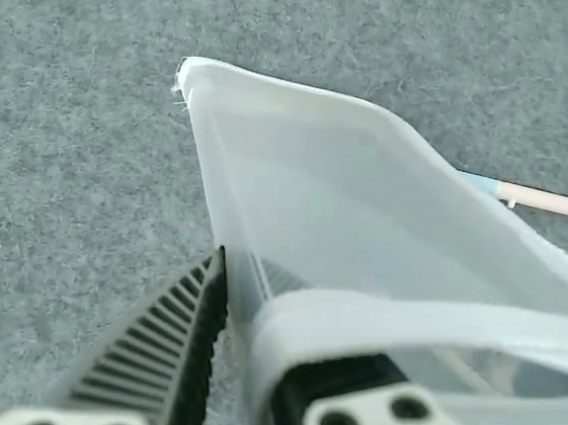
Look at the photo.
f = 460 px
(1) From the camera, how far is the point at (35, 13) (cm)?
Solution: 30.5 centimeters
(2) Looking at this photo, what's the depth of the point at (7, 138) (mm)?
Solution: 280 millimeters
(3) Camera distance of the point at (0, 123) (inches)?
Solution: 11.1 inches
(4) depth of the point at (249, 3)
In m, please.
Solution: 0.331 meters
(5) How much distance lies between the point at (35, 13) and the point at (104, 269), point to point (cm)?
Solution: 18.2 centimeters
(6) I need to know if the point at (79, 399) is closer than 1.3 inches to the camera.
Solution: No
